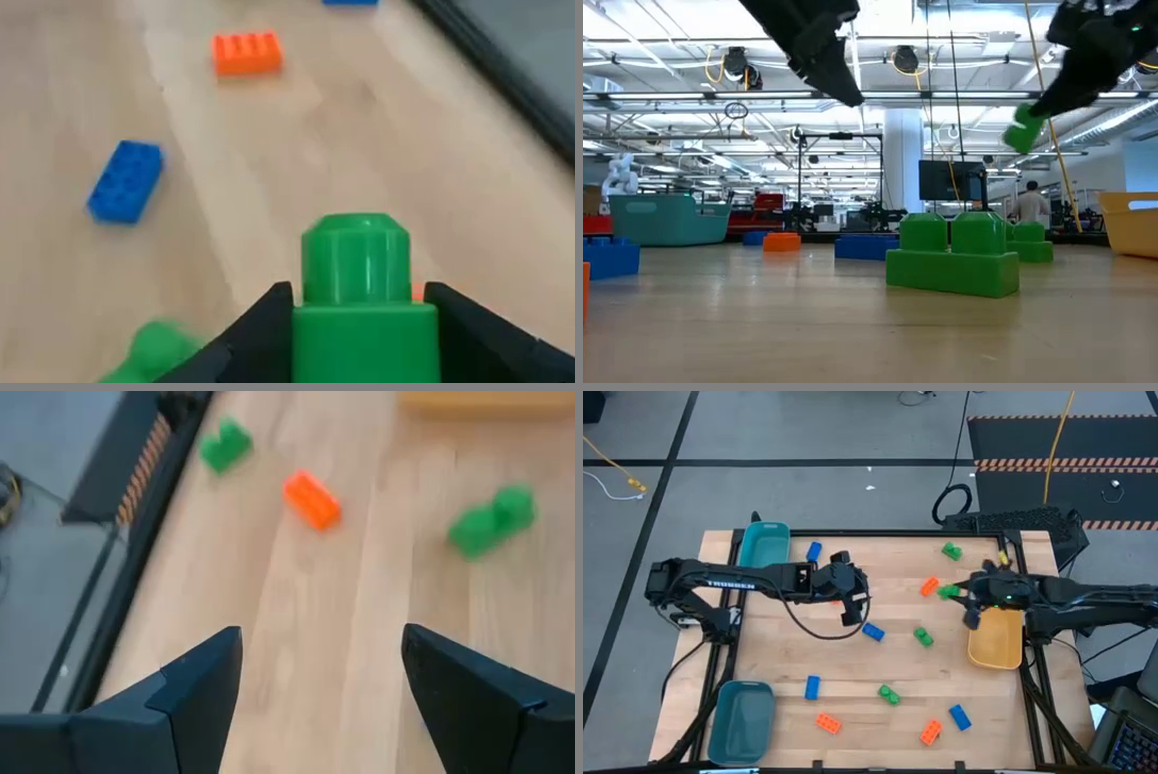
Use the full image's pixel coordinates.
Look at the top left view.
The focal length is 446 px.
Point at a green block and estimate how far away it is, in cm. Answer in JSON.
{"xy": [354, 312], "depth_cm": 9.1}
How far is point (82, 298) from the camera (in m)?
0.279
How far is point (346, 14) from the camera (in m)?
0.481
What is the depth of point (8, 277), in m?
0.283
